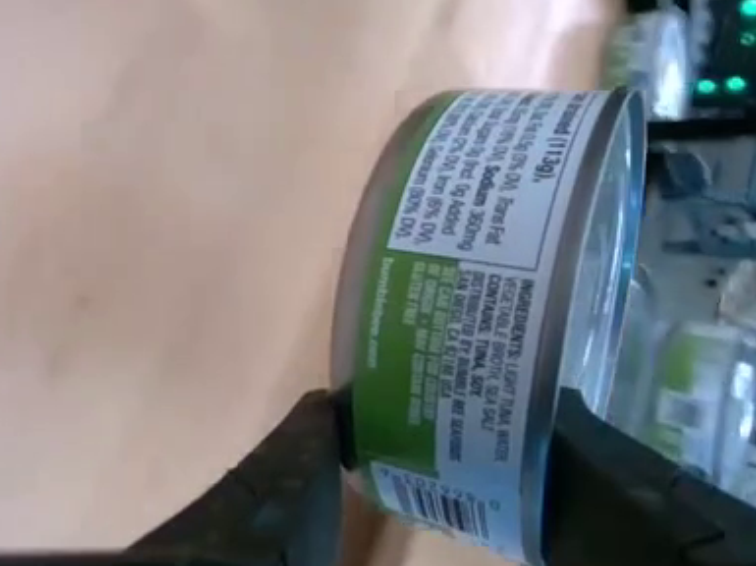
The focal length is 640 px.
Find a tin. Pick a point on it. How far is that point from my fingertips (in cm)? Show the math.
Where the fingertips would meet: pixel (424, 427), depth ≈ 10.9 cm
Tin: pixel (491, 278), depth ≈ 8.7 cm
Forward = object depth - fingertip depth = 8.7 - 10.9 = -2.2 cm
Right of the fingertips ≈ 0.7 cm
Down from the fingertips ≈ -2.4 cm
Distance = sqrt(forward^2 + right^2 + down^2) = sqrt((-2.2)^2 + 0.7^2 + (-2.4)^2) = 3.3 cm
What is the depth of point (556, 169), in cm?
8.9
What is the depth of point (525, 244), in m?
0.087
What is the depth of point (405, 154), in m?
0.100
